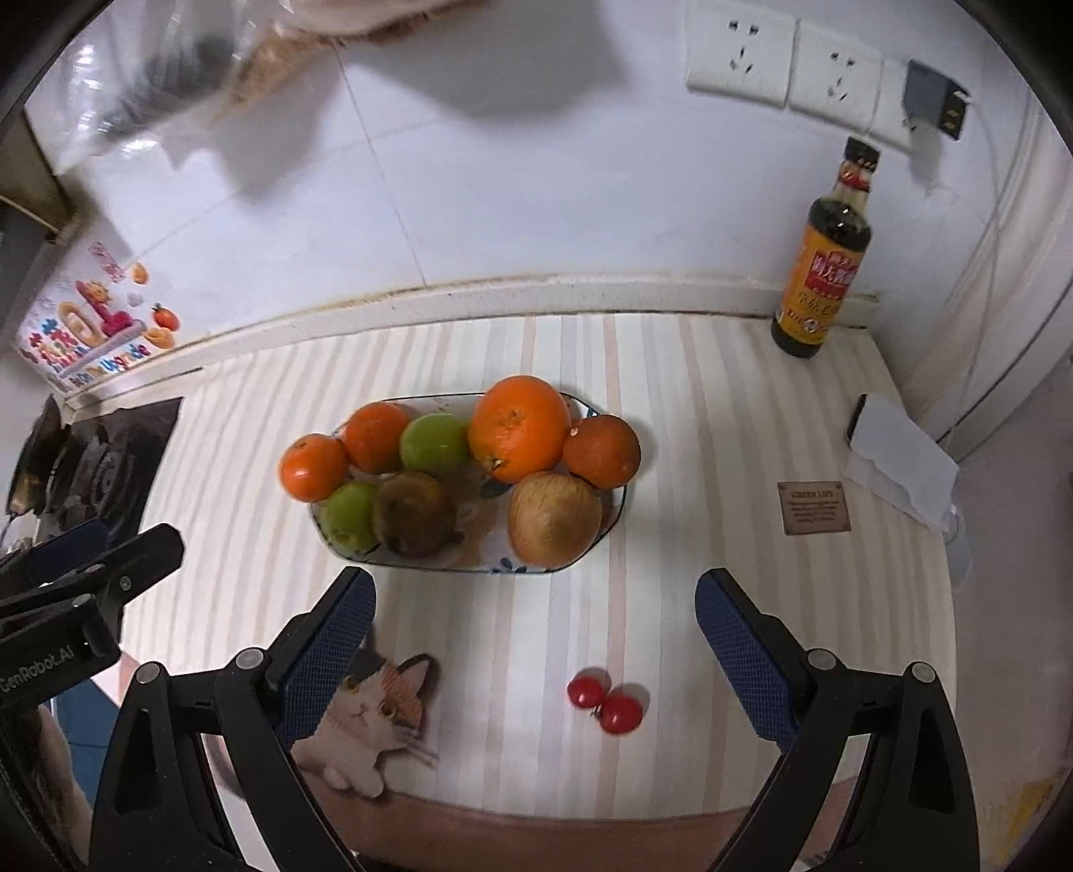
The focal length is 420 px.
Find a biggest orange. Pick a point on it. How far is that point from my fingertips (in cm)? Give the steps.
Where the fingertips would meet: pixel (536, 570), depth ~ 12.9 cm
Biggest orange: pixel (517, 426), depth ~ 28.4 cm
Forward = object depth - fingertip depth = 28.4 - 12.9 = 15.5 cm
Right of the fingertips ~ -1.2 cm
Down from the fingertips ~ -5.6 cm
Distance = sqrt(forward**2 + right**2 + down**2) = sqrt(15.5**2 + (-1.2)**2 + (-5.6)**2) = 16.5 cm
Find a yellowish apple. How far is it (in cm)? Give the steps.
Position in the image: (552, 517)
Edges: (548, 569), (567, 473)
Size in pixels = sqrt((567 - 548)**2 + (569 - 473)**2) = 98 px
Physical size ~ 6.5 cm
Distance = focal length * physical size / size in pixels = 420 * 6.5 / 98 = 27.9 cm
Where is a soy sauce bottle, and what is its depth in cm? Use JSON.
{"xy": [820, 269], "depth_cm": 28.0}
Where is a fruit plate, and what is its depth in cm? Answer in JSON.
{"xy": [483, 523], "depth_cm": 33.1}
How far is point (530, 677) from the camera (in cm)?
27.7
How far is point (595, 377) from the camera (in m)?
0.393
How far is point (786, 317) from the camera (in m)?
0.354
